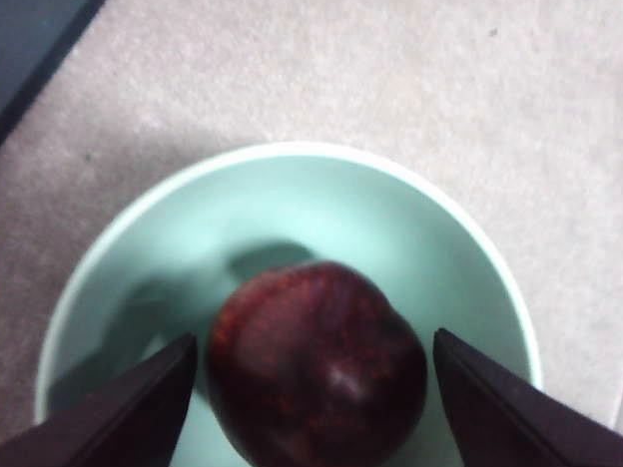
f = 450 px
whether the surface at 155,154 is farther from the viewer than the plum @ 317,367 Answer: yes
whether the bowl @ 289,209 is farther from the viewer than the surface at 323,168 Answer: yes
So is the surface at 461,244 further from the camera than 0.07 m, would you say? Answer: yes
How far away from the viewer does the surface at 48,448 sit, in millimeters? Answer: 73 mm
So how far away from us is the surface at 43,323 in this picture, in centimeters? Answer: 15.5 cm
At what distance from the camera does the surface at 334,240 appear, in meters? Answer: 0.165 m
